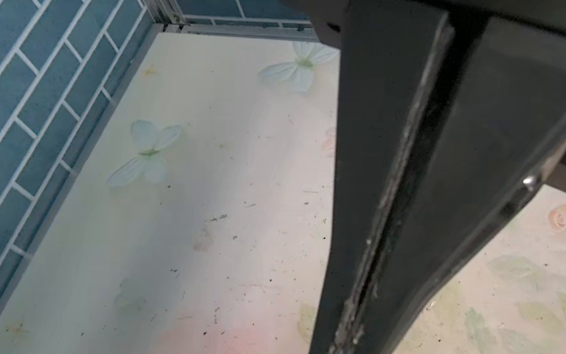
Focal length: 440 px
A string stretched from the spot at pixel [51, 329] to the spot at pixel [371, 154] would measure 53.9 cm.
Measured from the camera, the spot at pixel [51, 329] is 51.4 cm away.
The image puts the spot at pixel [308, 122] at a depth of 58.4 cm.
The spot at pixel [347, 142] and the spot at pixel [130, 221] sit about 52.6 cm from each other.
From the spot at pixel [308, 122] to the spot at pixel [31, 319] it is 39.4 cm.
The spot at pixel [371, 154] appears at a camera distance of 8.3 cm.
